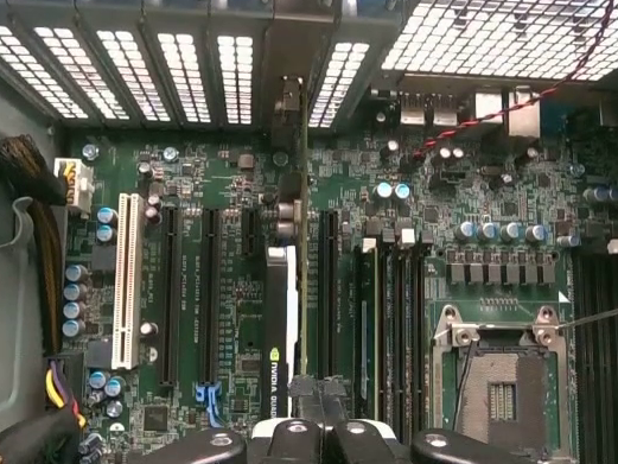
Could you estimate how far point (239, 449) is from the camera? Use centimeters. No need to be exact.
Estimated at 9 centimeters.
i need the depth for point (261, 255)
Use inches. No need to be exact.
Depth: 10 inches.
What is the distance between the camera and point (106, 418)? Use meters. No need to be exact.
Estimated at 0.22 meters.
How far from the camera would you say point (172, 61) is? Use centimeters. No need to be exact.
Looks like 18 centimeters.
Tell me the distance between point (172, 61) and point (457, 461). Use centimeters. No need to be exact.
About 16 centimeters apart.
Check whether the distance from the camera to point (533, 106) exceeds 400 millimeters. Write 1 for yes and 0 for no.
0
